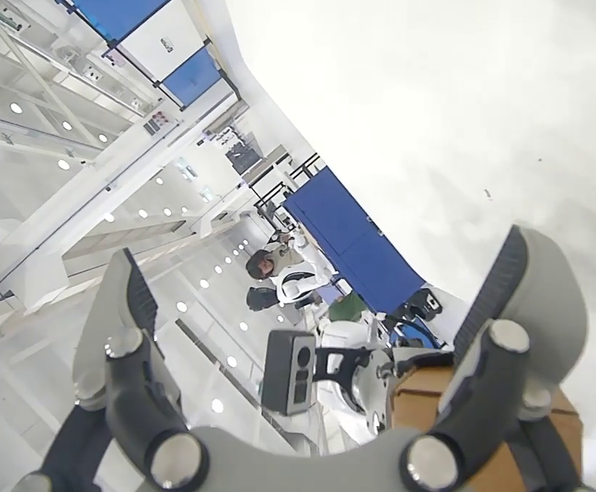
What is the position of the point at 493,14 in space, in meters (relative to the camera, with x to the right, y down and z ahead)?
(0.093, -0.110, 0.153)

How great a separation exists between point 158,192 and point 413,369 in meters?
7.25

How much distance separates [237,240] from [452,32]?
290.24 inches

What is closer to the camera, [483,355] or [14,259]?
[483,355]

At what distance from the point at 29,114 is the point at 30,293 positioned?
2.94 m

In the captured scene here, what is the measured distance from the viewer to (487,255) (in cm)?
35.5

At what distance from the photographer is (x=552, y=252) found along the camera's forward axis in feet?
0.27

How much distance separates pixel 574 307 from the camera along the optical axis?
0.08m

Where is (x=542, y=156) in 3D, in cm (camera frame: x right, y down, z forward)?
(14.2, -5.2, 19.3)

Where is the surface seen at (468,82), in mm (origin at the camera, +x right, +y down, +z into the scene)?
(105, -99, 201)

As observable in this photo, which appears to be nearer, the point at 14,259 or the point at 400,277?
the point at 400,277

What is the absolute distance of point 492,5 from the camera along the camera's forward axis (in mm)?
150

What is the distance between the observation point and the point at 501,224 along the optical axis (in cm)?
28.8

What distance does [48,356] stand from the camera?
411.3 cm

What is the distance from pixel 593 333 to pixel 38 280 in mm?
5120

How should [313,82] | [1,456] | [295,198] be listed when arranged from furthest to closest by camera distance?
[1,456] → [295,198] → [313,82]

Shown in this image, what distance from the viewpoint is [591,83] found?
0.14 metres

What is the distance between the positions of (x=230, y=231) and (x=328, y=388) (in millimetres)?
7211

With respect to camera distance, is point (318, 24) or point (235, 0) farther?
point (235, 0)

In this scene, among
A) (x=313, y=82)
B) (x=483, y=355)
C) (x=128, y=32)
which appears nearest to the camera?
(x=483, y=355)

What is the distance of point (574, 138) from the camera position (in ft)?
0.54

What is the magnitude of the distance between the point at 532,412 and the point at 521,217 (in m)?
0.23

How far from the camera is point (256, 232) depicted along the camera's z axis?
744.0 centimetres
